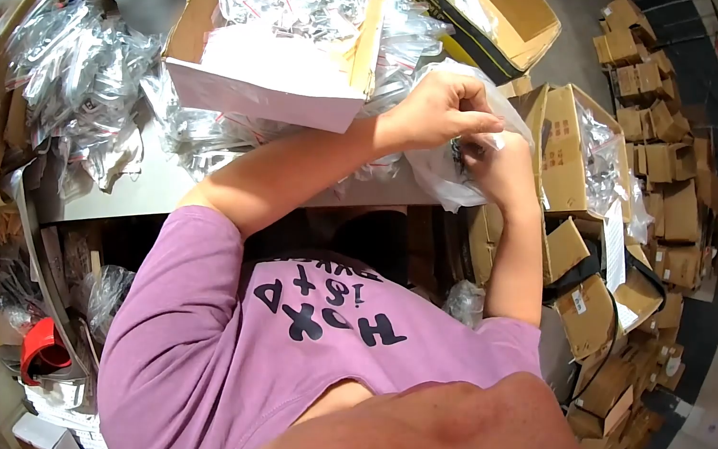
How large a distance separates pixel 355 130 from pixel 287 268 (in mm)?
158

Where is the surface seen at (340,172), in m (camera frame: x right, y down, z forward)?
(-0.018, -0.050, 0.283)

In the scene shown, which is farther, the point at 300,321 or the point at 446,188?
the point at 446,188

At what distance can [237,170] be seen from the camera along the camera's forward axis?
0.258 m

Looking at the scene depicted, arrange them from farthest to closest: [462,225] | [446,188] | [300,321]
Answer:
[462,225]
[446,188]
[300,321]

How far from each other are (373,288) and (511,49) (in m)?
0.503

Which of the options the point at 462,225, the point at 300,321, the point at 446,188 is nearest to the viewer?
the point at 300,321

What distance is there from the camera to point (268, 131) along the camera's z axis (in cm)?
29.6

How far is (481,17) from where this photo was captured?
394mm

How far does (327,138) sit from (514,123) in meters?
0.229

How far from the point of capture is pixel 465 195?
33.7 centimetres

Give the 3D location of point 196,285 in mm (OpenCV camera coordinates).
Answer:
(-126, 47, 199)

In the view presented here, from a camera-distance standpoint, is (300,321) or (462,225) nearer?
(300,321)

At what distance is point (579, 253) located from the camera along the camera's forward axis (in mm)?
391

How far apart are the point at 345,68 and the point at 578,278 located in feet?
1.492

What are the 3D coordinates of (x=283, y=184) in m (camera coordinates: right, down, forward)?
(-0.071, -0.038, 0.270)

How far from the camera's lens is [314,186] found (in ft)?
0.943

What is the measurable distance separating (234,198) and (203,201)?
33 mm

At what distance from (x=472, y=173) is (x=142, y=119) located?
44.5 cm

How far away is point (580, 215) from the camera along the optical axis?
1.340 feet

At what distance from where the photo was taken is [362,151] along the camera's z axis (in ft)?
0.895

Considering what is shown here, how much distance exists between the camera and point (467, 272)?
0.686 metres
